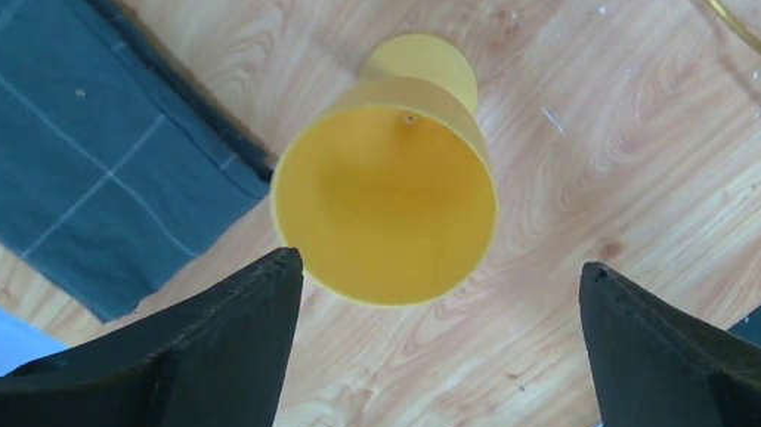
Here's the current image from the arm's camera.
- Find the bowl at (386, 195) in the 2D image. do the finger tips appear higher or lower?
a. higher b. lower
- b
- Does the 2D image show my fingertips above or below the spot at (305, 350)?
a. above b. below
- a
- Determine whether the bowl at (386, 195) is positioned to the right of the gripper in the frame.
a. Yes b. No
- b
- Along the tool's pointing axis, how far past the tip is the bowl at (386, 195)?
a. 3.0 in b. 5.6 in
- a
